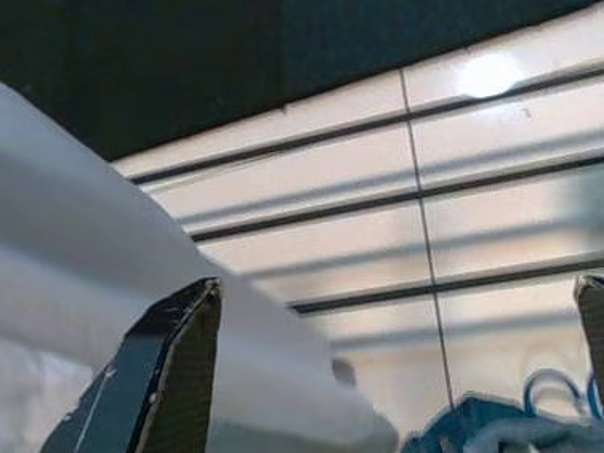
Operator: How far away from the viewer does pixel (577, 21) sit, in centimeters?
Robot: 86 cm
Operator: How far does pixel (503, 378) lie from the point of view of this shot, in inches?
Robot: 28 in
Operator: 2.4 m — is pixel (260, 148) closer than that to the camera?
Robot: yes
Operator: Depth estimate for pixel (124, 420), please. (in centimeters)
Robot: 8 cm
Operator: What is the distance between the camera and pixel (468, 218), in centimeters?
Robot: 80 cm
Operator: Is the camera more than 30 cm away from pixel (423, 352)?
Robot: yes
